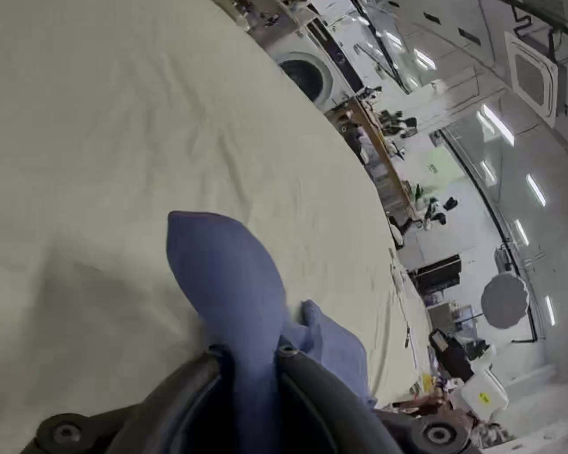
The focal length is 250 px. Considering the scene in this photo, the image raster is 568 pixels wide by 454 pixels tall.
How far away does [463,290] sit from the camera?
6.934 m

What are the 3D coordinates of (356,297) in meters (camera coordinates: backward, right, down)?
(-0.544, 0.167, 0.158)

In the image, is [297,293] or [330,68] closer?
[297,293]

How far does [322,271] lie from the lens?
1.440ft

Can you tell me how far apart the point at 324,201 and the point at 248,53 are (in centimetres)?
48.8

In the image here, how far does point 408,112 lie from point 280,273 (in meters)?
7.377

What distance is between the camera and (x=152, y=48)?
25.9cm

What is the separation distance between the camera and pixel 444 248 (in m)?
4.522

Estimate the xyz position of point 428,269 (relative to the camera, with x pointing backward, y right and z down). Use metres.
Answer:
(-5.602, 3.612, 1.050)

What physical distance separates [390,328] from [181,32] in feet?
3.010

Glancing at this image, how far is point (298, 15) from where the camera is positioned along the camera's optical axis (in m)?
1.146

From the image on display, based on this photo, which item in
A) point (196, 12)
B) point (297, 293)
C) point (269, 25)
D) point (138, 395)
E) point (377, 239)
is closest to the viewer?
point (138, 395)

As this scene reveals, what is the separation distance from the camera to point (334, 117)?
1.710 meters

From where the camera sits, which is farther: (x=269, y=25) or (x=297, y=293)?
(x=269, y=25)

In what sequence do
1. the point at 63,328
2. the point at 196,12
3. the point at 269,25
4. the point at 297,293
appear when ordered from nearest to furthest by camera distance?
the point at 63,328, the point at 297,293, the point at 196,12, the point at 269,25

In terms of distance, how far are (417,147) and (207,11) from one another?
25.251 ft

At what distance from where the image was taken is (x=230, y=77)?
0.429 meters

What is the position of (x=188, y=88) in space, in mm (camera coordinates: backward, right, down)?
(-300, -130, -197)

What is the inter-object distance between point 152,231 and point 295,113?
0.633 meters

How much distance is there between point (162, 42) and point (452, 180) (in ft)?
18.845

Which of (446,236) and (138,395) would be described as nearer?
(138,395)

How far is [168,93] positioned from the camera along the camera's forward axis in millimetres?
261

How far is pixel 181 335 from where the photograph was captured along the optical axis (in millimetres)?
183
